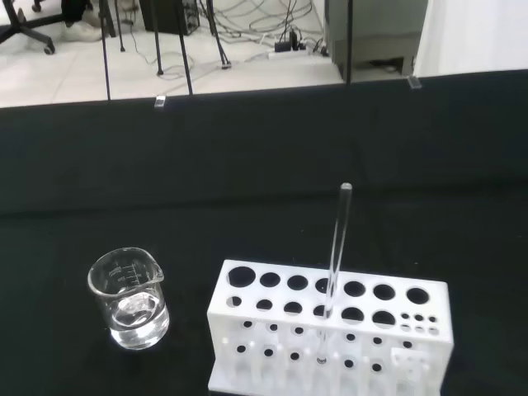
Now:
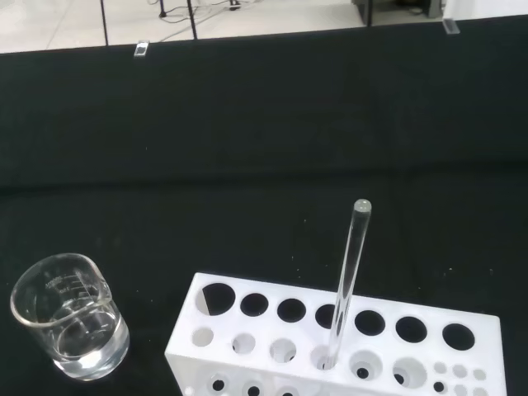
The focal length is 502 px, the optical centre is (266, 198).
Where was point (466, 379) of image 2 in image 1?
[423, 322]
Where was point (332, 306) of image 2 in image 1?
[326, 279]
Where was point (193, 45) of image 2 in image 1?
[203, 98]
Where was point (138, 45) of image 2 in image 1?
[157, 98]
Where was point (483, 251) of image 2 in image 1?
[441, 250]
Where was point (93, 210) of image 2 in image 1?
[131, 226]
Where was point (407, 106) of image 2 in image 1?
[380, 144]
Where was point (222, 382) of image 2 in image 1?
[243, 347]
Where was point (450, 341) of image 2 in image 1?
[411, 299]
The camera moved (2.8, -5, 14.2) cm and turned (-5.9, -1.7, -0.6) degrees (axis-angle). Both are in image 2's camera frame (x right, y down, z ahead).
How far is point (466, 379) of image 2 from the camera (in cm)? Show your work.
Same point in image 1: (423, 322)
Lens distortion: small
Corrected for the turn = (423, 322) rotated by (5.9, 1.7, 0.6) degrees = (435, 271)
Disparity in y = 271 - 379 = -108 px
Pixels from centre = 271 - 198 = 73 px
Depth = (focal length * move down - pixels from centre * move ahead) / disparity = (502 * (-5) - 73 * 14.2) / (-108) = (-2510 - 1036.6) / (-108) = -3546.6 / (-108) = 32.8 cm
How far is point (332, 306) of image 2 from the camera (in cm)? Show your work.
Same point in image 1: (326, 279)
Lens distortion: small
Corrected for the turn = (326, 279) rotated by (5.9, 1.7, 0.6) degrees = (340, 228)
Disparity in y = 228 - 306 = -78 px
Pixels from centre = 228 - 198 = 30 px
Depth = (focal length * move down - pixels from centre * move ahead) / disparity = (502 * (-5) - 30 * 14.2) / (-78) = (-2510 - 426) / (-78) = -2936 / (-78) = 37.6 cm
